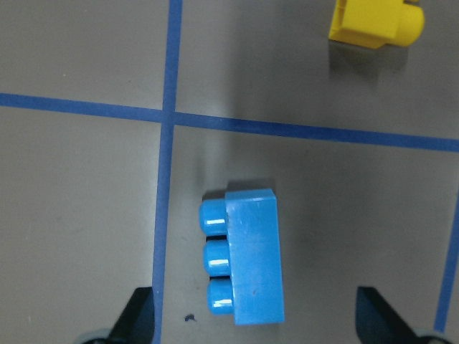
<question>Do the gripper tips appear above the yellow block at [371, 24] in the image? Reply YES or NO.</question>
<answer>NO</answer>
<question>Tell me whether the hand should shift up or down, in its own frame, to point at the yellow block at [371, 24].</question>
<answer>up</answer>
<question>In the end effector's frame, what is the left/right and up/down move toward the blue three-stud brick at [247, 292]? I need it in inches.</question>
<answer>0.1 inches to the left, then 1.2 inches down</answer>
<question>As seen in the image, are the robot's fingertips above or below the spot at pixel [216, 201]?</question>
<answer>below</answer>
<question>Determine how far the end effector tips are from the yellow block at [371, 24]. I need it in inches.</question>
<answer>6.7 inches</answer>
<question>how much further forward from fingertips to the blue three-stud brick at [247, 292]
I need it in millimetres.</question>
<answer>61 millimetres</answer>
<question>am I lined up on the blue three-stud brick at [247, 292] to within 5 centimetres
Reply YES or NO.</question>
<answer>YES</answer>
